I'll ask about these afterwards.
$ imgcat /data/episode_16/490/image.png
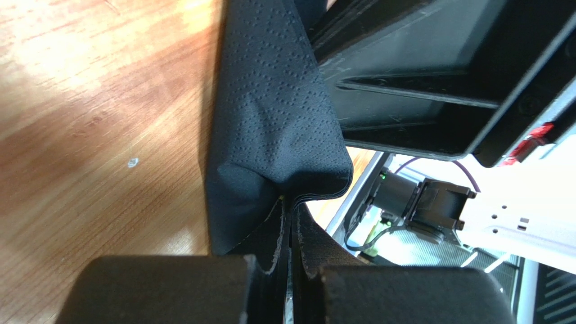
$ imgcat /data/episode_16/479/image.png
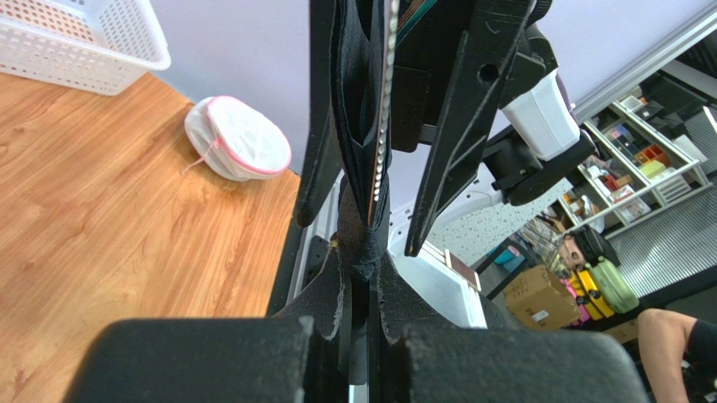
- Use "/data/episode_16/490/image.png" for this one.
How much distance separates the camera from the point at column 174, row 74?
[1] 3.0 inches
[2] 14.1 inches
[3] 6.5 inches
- 1
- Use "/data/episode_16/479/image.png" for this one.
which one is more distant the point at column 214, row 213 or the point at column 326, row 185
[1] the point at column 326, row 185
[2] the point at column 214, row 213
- 2
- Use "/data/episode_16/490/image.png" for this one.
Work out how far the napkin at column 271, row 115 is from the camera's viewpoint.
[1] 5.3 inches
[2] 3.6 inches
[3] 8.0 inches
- 2
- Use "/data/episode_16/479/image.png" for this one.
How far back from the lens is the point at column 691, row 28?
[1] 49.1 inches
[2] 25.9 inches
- 2
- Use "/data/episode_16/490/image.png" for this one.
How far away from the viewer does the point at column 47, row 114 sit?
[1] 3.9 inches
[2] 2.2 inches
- 2
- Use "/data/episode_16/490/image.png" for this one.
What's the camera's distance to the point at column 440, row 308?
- 1.2 inches
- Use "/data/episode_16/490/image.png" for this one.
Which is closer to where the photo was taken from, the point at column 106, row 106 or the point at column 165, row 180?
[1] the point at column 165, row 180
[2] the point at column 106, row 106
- 2
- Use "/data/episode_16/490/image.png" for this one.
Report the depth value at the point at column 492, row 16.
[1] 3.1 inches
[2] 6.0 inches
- 1
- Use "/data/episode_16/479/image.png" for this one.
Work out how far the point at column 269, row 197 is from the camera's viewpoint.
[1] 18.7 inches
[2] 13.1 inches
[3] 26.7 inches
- 3
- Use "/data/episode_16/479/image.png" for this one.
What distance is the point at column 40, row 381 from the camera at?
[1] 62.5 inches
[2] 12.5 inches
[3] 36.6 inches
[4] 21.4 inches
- 2
